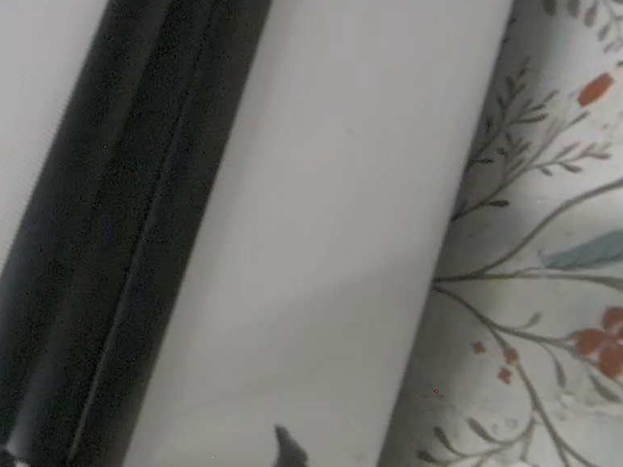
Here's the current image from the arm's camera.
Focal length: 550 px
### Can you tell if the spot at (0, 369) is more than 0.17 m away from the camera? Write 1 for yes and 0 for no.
0

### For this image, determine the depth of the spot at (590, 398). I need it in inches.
The depth is 6.3 in.

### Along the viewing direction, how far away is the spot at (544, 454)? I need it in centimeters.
It's 16.3 cm away.

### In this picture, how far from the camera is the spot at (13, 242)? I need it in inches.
Close to 4.0 in.

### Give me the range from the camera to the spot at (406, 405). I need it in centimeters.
19.6 cm or so.

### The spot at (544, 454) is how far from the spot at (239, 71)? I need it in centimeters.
approx 11.6 cm

